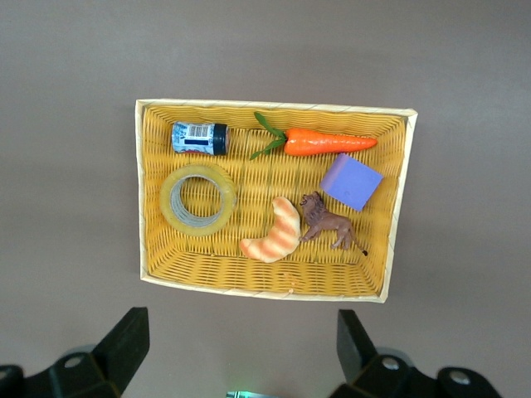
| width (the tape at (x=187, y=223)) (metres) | 0.113 |
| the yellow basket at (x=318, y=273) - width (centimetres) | 38.0 |
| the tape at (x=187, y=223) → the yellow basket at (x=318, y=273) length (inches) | 9.0 |
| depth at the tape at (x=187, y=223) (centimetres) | 50.0 |
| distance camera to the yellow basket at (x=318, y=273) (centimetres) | 53.1 |
